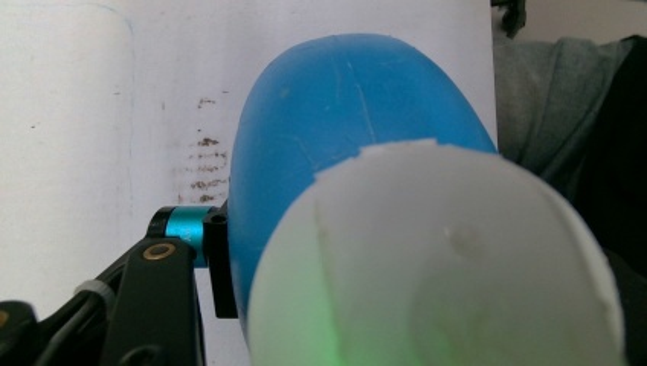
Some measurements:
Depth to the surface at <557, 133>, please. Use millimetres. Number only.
349

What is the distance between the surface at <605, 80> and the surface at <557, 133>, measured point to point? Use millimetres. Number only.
66

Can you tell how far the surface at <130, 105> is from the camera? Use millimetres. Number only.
271

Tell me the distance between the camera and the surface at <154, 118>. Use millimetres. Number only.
271

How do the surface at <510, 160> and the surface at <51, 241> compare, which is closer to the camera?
surface at <51, 241>

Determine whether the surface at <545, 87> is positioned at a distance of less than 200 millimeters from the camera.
no

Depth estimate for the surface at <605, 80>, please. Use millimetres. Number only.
334

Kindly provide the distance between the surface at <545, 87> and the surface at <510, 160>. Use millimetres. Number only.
83

